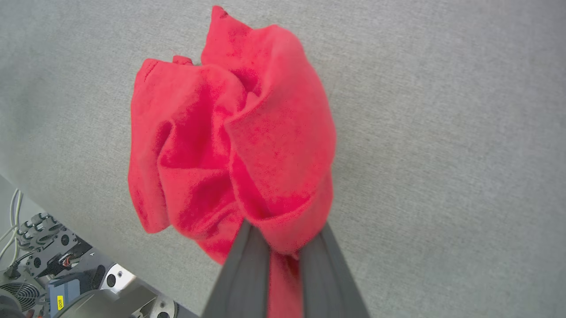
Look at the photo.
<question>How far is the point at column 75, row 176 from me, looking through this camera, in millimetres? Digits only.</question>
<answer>248</answer>
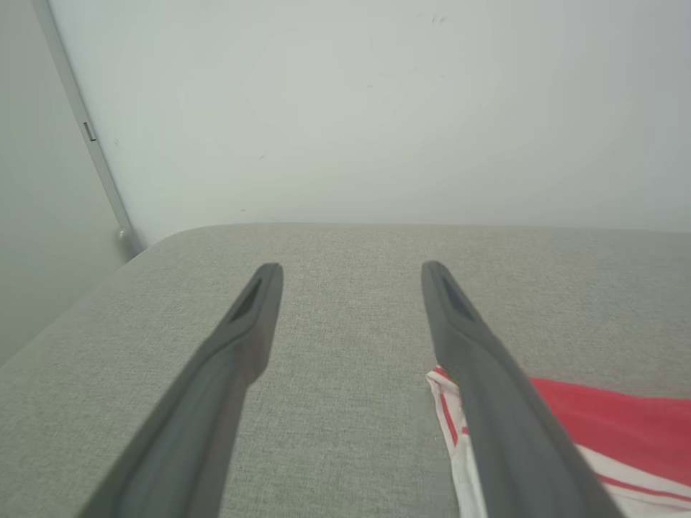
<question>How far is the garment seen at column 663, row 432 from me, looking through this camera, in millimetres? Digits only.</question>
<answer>190</answer>
